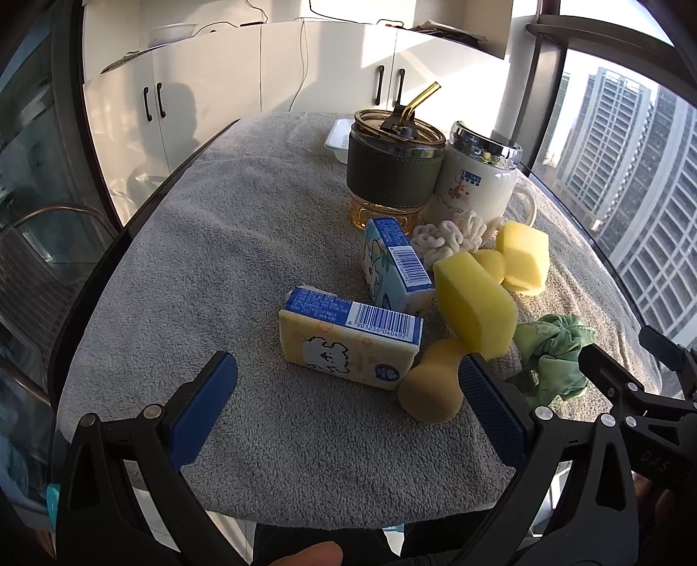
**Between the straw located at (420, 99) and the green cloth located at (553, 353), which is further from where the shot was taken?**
straw

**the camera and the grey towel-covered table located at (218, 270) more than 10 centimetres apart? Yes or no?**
yes

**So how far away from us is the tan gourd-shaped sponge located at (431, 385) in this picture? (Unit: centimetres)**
13.4

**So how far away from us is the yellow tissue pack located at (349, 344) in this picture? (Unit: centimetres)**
13.7

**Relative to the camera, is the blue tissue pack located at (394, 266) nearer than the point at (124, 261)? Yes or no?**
yes

